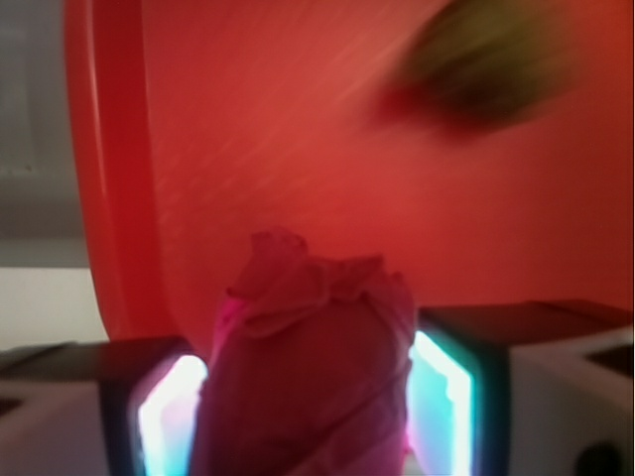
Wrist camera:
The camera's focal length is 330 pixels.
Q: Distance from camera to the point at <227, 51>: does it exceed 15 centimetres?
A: nope
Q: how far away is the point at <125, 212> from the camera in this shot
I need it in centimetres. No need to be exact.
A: That's 10 centimetres.
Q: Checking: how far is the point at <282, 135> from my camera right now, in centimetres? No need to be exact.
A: About 10 centimetres.
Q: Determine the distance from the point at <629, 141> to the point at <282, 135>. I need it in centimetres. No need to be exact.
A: About 11 centimetres apart.
